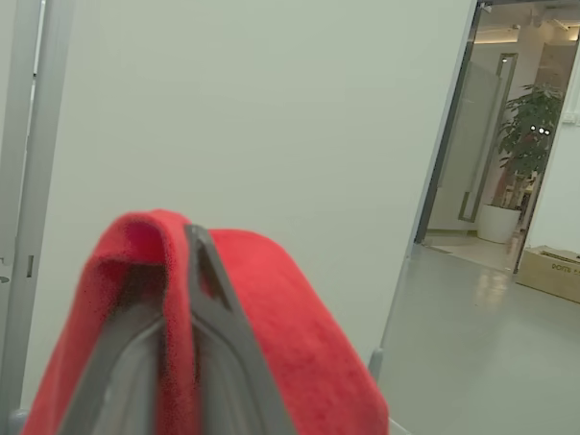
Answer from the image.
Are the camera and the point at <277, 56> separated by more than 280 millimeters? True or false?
True.
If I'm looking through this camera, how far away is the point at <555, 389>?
That's 199.8 centimeters.
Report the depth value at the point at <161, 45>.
About 53.7 centimeters from the camera.
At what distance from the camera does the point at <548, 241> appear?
Its depth is about 343.8 centimeters.
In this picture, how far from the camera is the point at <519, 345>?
Roughly 234.9 centimeters.
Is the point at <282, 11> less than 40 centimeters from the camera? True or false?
False.
